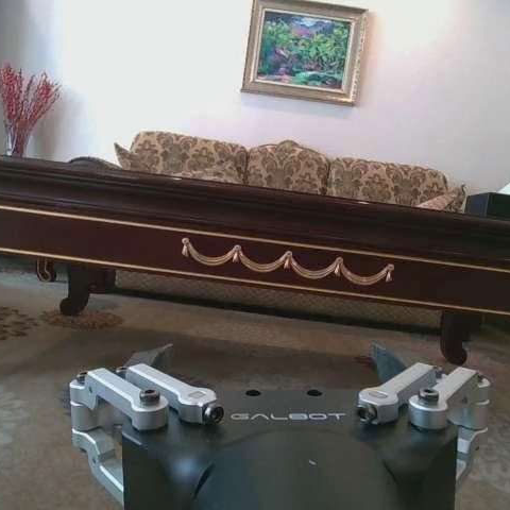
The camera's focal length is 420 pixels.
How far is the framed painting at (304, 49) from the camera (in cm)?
288.5
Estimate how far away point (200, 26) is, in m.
2.859
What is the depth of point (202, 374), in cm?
116.9
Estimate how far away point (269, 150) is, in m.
2.689
